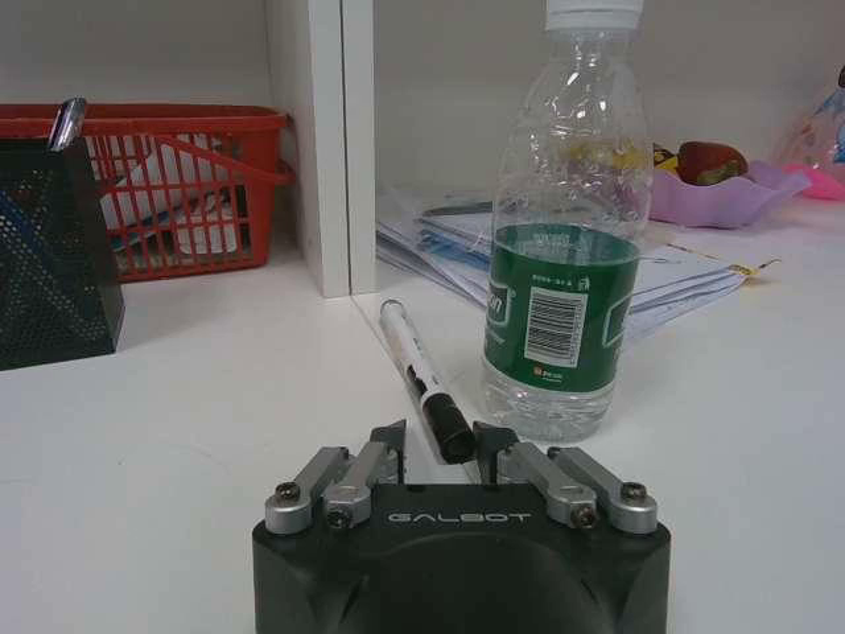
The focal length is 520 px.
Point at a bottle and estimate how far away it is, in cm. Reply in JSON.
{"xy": [573, 197], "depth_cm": 17.6}
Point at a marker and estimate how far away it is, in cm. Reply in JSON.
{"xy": [462, 436], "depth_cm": 19.8}
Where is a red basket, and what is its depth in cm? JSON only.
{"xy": [186, 175], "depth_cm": 35.3}
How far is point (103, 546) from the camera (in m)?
0.17
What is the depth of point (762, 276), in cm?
42.0
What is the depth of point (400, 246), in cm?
42.8
